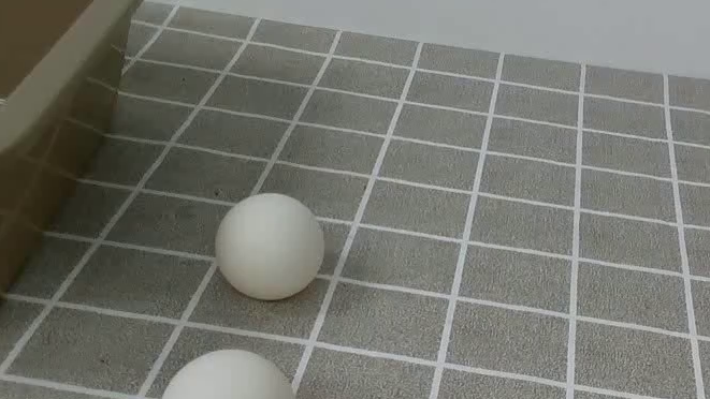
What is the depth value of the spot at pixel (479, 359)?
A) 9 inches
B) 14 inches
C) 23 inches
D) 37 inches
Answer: B)
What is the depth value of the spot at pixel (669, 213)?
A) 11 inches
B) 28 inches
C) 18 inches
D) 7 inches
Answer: C)
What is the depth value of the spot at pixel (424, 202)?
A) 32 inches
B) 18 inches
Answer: B)
